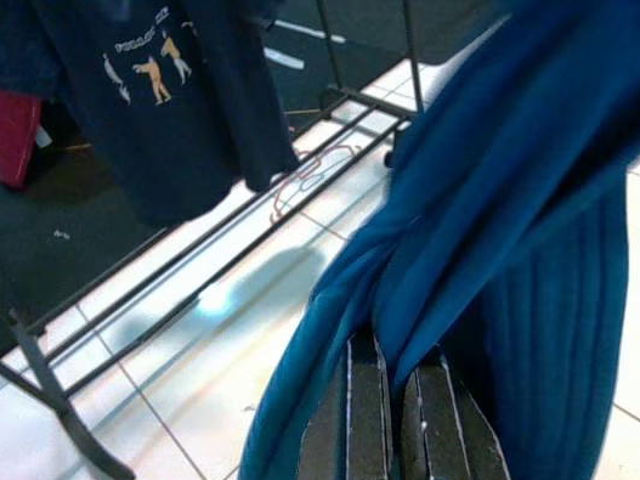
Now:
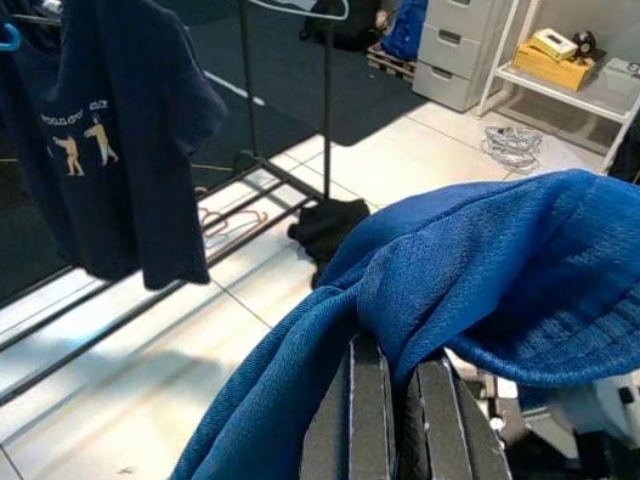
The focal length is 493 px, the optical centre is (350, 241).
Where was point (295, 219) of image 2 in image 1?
[390, 146]
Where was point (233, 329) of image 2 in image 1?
hidden
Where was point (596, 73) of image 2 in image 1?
out of view
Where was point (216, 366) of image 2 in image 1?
hidden
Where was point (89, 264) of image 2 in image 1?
[181, 206]
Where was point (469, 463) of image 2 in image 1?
on the gripper
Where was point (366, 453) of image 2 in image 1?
on the gripper
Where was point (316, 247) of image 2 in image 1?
hidden
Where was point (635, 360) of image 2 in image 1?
on the gripper
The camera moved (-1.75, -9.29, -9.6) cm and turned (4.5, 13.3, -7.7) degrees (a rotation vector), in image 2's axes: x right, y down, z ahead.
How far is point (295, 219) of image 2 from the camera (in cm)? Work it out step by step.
Same point in image 1: (390, 146)
Lens distortion: small
Corrected for the turn = (390, 146) rotated by (-4.5, -13.3, 7.7) degrees = (285, 184)
Shift in y = 184 - 219 = -35 px
Pixels from centre = 184 - 241 = -57 px
Depth = (focal length * move down - pixels from centre * move ahead) / shift = (493 * (-9.29) - (-57) * (-9.6)) / (-35) = (-4579.97 - 547.2) / (-35) = -5127.17 / (-35) = 146.5 cm
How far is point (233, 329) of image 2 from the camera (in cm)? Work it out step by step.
Same point in image 1: hidden, so can't triangulate
Depth: about 119.1 cm
